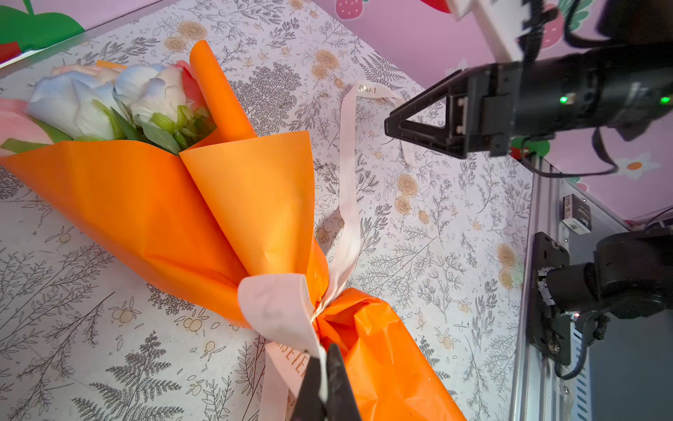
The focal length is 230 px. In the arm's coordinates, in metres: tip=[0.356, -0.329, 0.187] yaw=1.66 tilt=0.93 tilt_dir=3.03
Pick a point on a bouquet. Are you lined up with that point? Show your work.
Bouquet: pixel (136, 146)
Spot straight below the gripper: (281, 346)
Gap right in the picture ≈ -0.136 m
Gap up in the picture ≈ 0.139 m
Picture right, in the arm's axes = (cos(yaw), sin(yaw)) = (cos(1.66), sin(1.66)) = (-0.089, 0.996)
Picture up, in the arm's axes = (-sin(yaw), cos(yaw)) = (-0.996, -0.089)
Move = gap right × picture right + gap up × picture up = -0.136 × (-0.089, 0.996) + 0.139 × (-0.996, -0.089) = (-0.126, -0.148) m
Target = tip + move = (0.356, -0.329) + (-0.126, -0.148) = (0.230, -0.477) m
Length of the move = √((-0.126)² + (-0.148)²) = 0.194 m
Lined up (within 0.02 m)? 0.194 ≥ 0.02, so no
